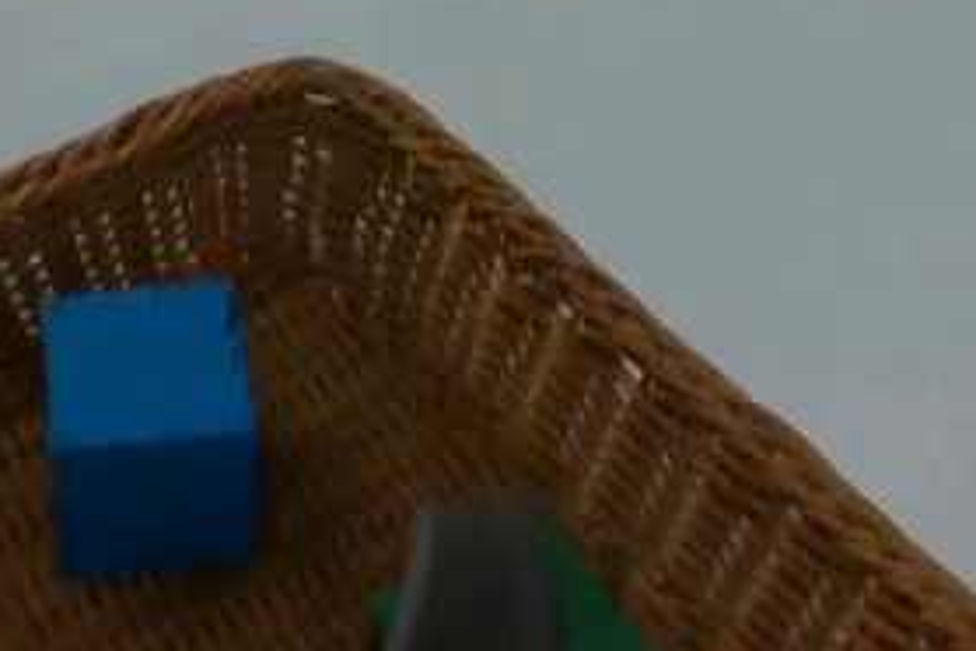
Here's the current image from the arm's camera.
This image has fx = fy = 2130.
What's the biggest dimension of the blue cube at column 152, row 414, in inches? ~2.7 in
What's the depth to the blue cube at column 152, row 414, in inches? ~19.9 in
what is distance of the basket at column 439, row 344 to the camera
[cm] ~57.7 cm
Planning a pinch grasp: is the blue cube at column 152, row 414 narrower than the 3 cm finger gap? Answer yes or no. no
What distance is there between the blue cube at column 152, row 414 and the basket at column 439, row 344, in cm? ~10.2 cm
